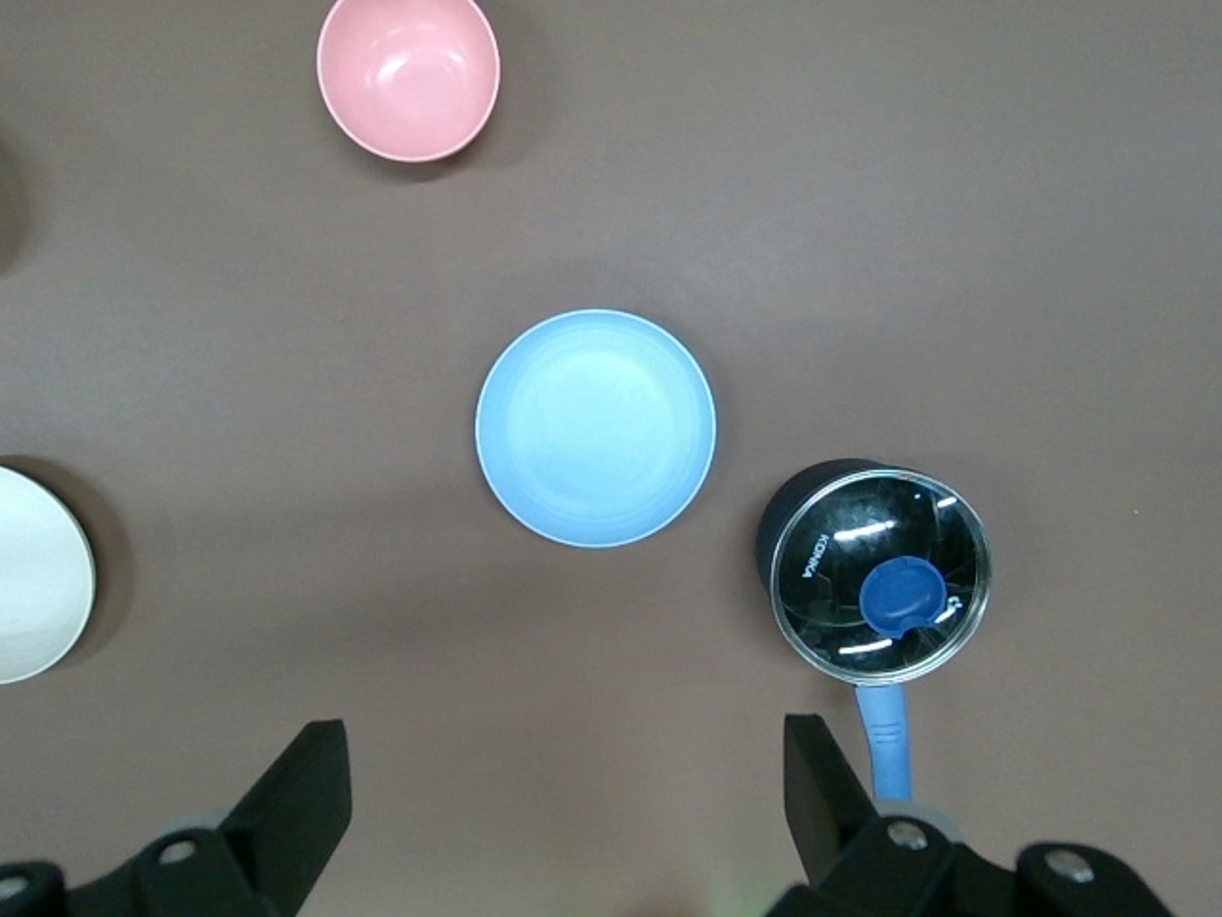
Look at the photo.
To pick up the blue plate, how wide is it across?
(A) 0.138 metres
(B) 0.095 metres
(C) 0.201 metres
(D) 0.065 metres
(C) 0.201 metres
